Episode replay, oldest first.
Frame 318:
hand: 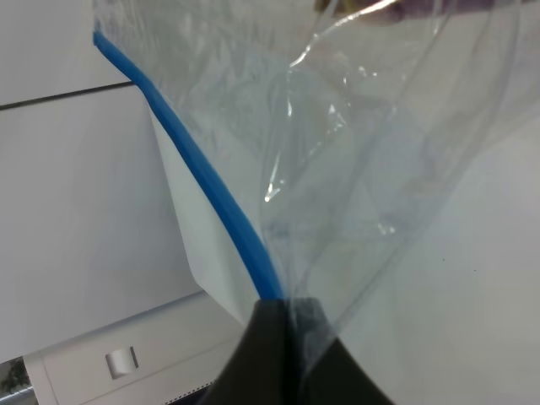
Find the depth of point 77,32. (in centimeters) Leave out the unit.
60.0
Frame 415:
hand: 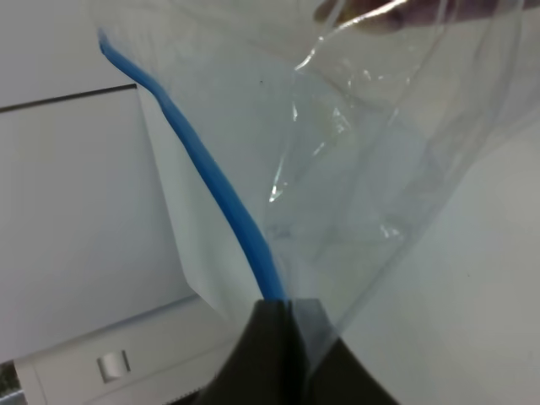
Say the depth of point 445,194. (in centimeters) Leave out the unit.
27.3
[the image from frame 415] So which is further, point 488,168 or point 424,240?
point 424,240
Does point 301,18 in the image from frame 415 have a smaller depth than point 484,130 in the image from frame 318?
No.
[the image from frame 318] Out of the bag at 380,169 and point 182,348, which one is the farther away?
point 182,348
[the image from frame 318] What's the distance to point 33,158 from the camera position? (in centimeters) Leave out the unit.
61.5
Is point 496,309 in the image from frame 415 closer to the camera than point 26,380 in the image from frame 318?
Yes.
